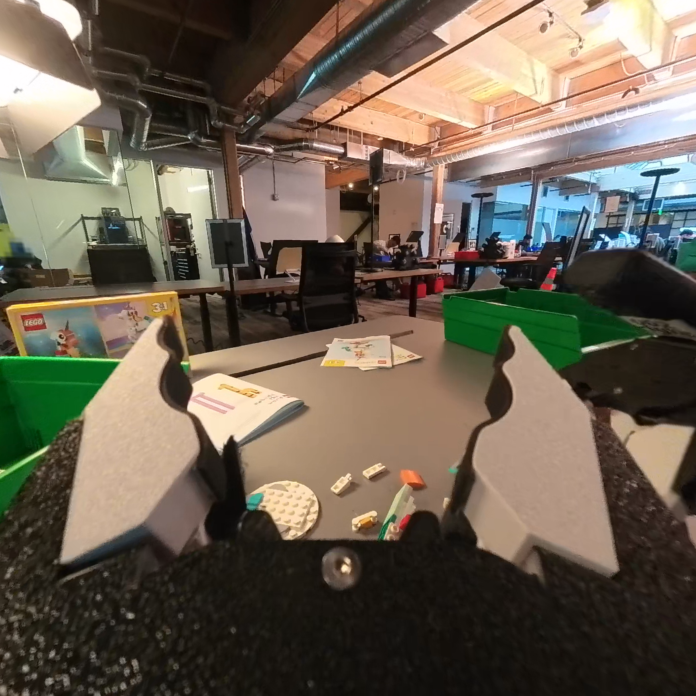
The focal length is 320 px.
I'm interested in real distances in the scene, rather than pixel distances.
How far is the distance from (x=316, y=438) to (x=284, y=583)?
31.8 cm

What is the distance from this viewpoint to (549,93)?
4.68 meters

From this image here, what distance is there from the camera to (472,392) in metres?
0.47

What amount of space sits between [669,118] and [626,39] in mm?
1526

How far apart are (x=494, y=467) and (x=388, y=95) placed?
5.92 m

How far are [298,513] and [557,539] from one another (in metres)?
0.22

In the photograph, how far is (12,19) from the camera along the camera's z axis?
31.6cm

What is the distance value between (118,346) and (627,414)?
0.56 meters

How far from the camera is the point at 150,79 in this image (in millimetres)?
3921

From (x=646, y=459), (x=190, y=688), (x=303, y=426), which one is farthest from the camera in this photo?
(x=303, y=426)

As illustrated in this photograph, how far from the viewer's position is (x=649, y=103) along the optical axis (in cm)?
415.5

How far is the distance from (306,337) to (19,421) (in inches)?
20.05

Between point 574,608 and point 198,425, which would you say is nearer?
point 574,608

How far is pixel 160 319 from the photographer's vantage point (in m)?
0.12

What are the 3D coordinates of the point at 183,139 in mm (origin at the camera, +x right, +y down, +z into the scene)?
(-2510, -3160, 4732)

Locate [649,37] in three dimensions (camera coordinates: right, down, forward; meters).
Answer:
(3.273, -3.390, 3.590)

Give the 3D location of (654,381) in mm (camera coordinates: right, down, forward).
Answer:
(188, 21, 205)

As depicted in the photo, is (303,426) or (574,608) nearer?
(574,608)

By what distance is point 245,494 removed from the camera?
26.0 centimetres

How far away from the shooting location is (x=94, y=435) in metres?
0.07

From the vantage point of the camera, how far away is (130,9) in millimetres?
3075

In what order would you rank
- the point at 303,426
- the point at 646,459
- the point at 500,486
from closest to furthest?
the point at 500,486 < the point at 646,459 < the point at 303,426

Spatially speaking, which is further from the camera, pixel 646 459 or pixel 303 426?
pixel 303 426
